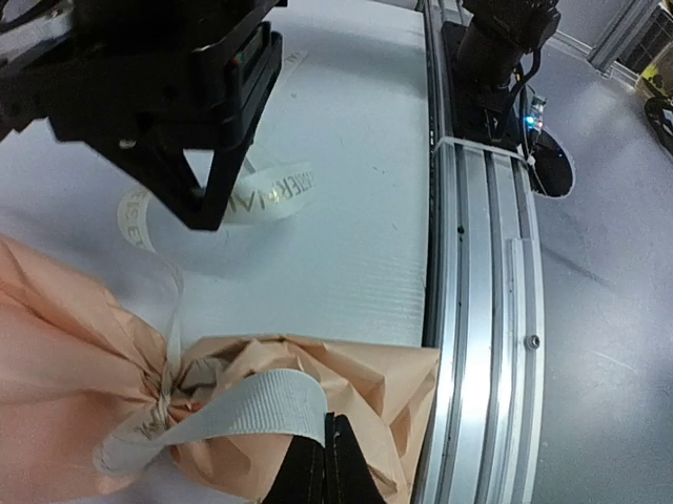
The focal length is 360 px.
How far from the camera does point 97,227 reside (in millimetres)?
245

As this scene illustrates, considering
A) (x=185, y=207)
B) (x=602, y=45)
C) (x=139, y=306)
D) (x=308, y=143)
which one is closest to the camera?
(x=185, y=207)

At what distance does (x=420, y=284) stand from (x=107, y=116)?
22.6 cm

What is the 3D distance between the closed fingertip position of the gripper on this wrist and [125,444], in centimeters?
10.8

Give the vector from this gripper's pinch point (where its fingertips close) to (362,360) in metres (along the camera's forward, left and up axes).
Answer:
(0.081, -0.017, -0.006)

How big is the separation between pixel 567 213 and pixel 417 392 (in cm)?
22.7

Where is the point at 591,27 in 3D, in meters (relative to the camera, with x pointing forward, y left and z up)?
(0.383, -0.415, 0.343)

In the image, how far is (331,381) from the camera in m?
0.165

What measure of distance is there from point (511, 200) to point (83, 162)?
0.383 meters

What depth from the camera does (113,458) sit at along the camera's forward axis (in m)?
0.130

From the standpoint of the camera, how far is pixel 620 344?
0.236 m

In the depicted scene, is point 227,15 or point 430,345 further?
point 430,345

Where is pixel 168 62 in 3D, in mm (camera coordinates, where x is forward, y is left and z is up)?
(67, 35, 41)

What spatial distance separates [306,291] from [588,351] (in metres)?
0.236

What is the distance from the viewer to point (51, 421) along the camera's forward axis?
124 millimetres

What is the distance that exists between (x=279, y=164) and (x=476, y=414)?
240 mm

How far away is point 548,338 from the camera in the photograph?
23.4 centimetres

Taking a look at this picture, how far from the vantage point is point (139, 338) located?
18.4 cm

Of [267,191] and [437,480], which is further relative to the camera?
[437,480]

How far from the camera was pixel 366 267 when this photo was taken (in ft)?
0.840

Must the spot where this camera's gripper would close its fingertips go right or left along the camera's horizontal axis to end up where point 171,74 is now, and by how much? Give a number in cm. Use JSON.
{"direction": "left", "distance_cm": 3.5}

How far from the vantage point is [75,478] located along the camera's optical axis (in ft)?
0.401

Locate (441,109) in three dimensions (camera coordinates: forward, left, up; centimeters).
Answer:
(31.9, -11.0, 13.2)

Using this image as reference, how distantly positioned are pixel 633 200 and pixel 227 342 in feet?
1.437

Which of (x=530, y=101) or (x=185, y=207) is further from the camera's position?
(x=530, y=101)

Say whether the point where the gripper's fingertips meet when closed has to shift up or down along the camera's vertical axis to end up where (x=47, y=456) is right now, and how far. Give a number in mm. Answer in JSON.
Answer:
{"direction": "down", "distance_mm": 53}

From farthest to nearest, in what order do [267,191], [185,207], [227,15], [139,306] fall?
1. [139,306]
2. [267,191]
3. [185,207]
4. [227,15]
